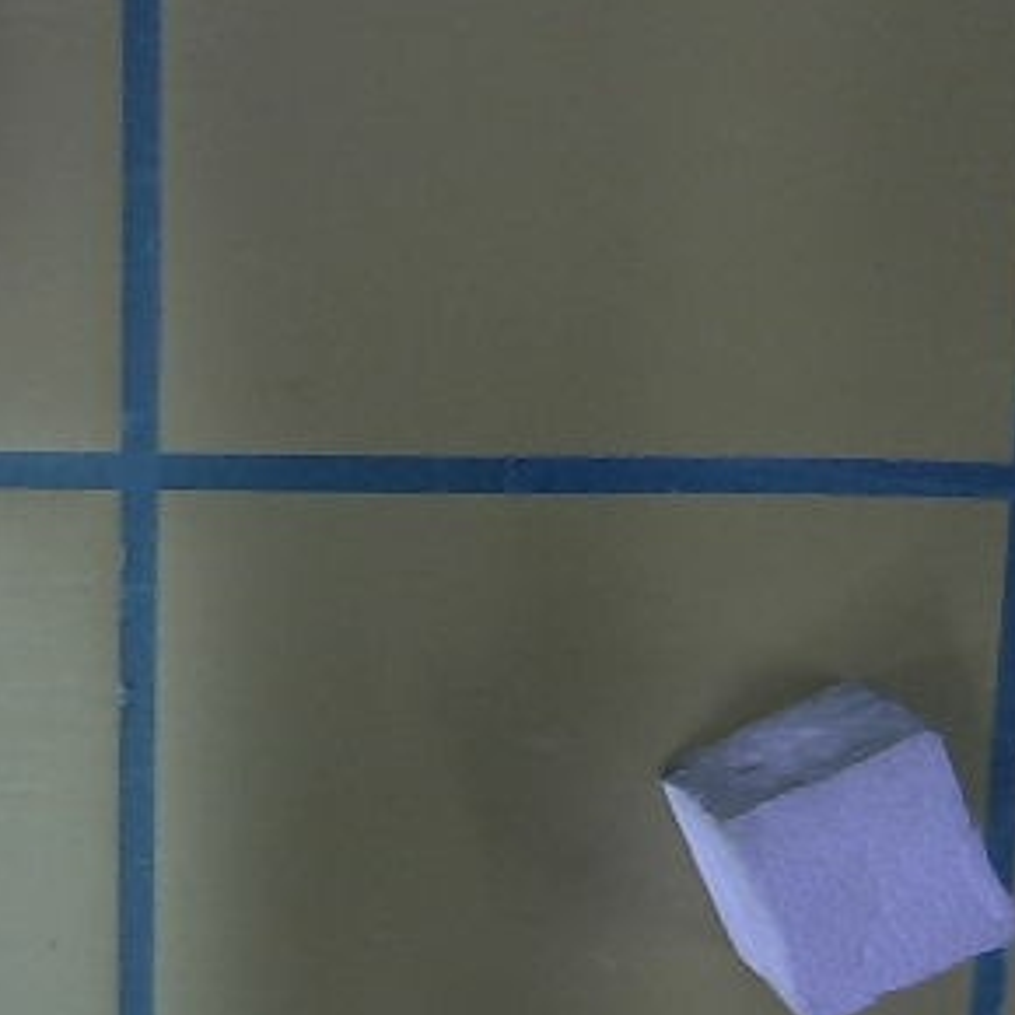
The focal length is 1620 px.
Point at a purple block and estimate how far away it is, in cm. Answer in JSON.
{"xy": [845, 855], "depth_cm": 38.4}
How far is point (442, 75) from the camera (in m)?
0.416
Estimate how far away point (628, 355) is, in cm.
42.8
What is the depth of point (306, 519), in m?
0.429
